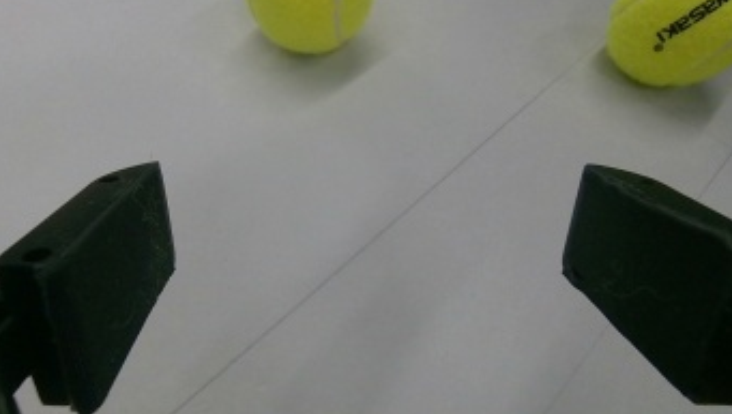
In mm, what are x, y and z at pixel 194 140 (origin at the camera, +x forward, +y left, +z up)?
(217, 82, 32)

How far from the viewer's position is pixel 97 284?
0.069 m

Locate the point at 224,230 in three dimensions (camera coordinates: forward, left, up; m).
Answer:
(0.192, 0.060, -0.010)

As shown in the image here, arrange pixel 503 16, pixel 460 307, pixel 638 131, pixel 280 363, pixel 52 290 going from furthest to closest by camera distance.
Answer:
pixel 503 16 > pixel 638 131 > pixel 460 307 > pixel 280 363 > pixel 52 290

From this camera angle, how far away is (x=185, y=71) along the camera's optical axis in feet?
0.798

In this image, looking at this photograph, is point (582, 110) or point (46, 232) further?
point (582, 110)

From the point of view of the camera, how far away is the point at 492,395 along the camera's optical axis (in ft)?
0.548

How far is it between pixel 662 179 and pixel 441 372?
0.507 feet

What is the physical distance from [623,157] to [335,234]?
0.153 metres

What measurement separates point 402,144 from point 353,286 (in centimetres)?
8.0

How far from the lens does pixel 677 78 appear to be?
0.250m

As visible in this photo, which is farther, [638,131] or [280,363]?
[638,131]

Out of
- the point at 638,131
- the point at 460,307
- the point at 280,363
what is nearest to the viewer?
the point at 280,363

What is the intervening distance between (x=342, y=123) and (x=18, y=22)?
197mm

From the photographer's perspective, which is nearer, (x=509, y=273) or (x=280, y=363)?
(x=280, y=363)

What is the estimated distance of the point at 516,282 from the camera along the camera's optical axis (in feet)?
0.637

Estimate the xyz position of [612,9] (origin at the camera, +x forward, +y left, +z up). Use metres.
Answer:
(0.262, -0.133, 0.106)

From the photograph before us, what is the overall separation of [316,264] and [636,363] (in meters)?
0.129

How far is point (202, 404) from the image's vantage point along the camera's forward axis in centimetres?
15.2

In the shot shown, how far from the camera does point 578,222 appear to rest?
0.314 ft

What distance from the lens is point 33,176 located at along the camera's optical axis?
7.75 inches

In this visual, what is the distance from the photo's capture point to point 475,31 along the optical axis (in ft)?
0.944

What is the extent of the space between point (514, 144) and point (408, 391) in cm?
13.5
